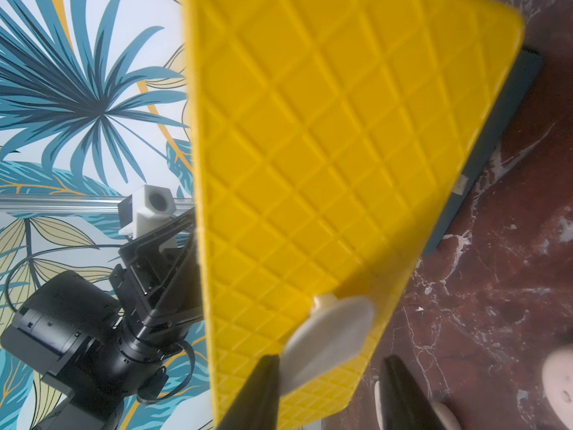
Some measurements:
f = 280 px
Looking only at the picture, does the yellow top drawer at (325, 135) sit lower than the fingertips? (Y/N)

N

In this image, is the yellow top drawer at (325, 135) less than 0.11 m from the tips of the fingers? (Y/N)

Y

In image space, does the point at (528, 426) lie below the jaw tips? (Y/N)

Y

